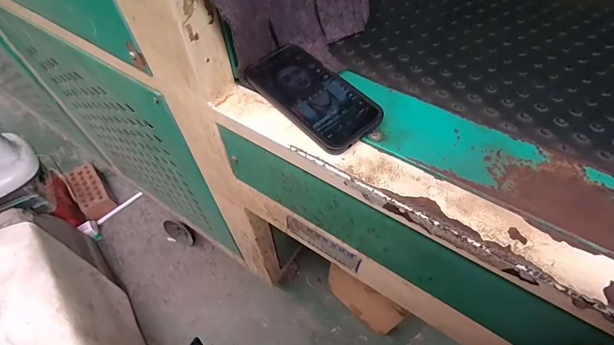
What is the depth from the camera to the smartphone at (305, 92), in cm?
36.2
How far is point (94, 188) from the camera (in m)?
1.269
